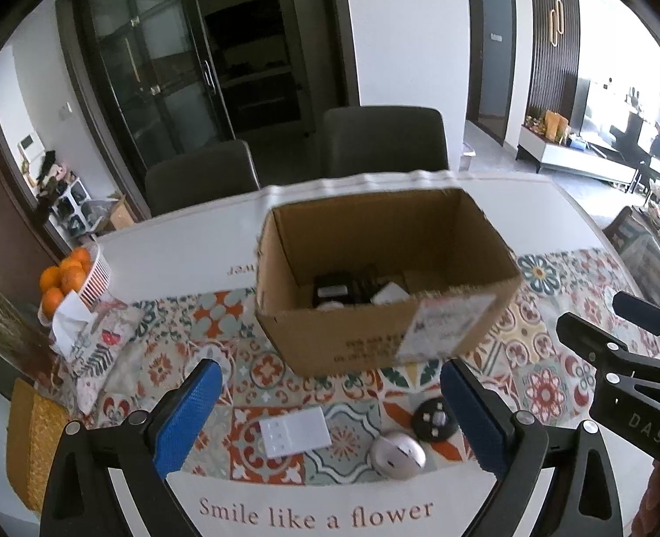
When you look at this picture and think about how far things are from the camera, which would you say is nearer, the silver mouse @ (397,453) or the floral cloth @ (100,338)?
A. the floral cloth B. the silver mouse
B. the silver mouse
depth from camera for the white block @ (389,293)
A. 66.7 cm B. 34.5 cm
B. 34.5 cm
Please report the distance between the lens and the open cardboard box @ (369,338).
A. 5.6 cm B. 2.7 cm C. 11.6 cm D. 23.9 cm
D. 23.9 cm
